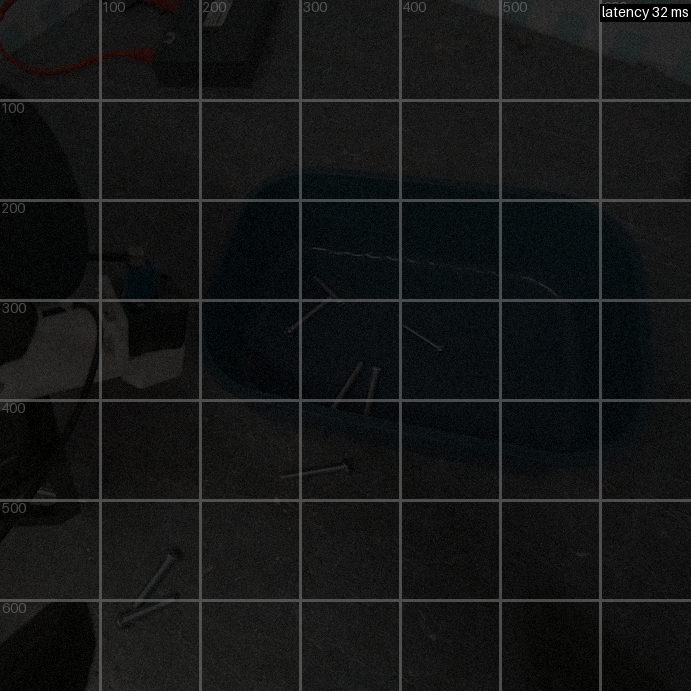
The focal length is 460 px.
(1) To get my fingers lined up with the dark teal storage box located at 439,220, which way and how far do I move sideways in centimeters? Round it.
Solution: Right: 10cm
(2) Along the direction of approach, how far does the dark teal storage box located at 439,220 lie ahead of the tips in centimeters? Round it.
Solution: Approx. 29cm
